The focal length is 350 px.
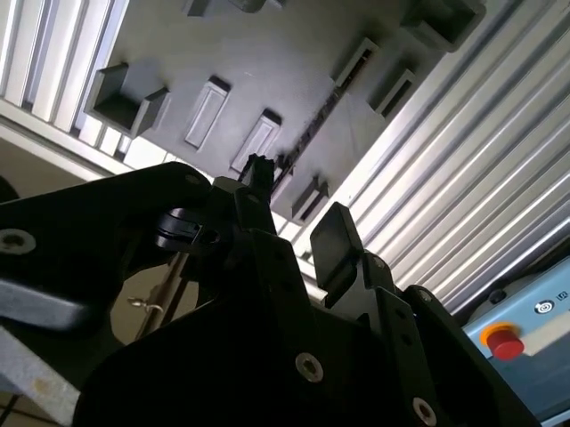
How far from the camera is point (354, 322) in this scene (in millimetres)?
90

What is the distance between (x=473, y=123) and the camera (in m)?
0.286

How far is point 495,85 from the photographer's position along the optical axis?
0.271 meters

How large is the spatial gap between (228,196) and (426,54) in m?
0.218

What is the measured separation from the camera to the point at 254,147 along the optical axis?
0.940 ft

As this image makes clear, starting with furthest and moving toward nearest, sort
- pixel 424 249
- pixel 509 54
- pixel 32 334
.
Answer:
pixel 424 249 > pixel 509 54 > pixel 32 334

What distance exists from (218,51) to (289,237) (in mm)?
177

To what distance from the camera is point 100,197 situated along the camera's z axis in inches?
3.25

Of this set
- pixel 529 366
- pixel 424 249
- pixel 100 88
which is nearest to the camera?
pixel 100 88

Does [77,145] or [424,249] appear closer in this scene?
[77,145]

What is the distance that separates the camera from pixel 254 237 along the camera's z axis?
90mm

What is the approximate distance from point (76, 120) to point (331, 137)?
0.708 ft

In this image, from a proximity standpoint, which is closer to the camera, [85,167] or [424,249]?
[85,167]

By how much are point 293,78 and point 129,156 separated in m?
0.158

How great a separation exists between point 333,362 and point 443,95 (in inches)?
10.37

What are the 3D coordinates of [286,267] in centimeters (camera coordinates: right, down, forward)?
(0.1, 1.3, 8.5)

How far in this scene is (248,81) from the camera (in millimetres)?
266

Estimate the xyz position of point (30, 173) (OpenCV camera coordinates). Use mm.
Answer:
(-234, -36, 322)

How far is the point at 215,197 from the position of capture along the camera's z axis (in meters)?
0.108

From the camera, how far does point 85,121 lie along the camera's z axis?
0.963 feet

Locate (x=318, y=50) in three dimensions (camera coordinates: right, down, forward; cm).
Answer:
(2.5, -11.8, 25.5)
